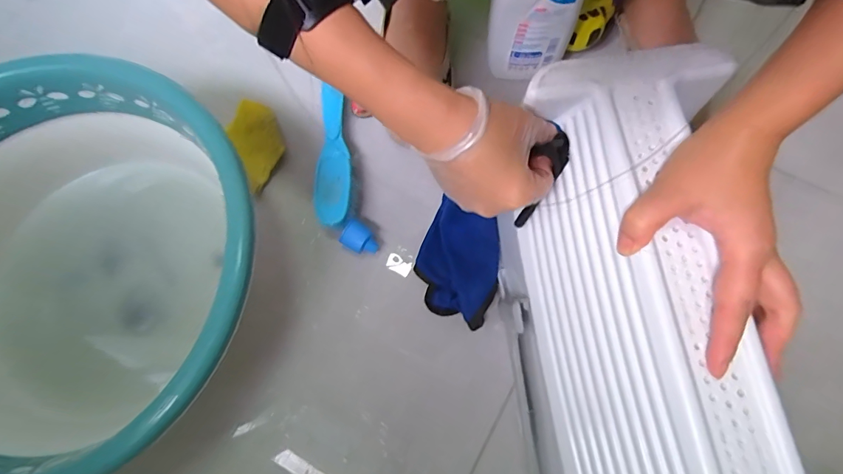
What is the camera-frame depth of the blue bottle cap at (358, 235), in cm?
45.4
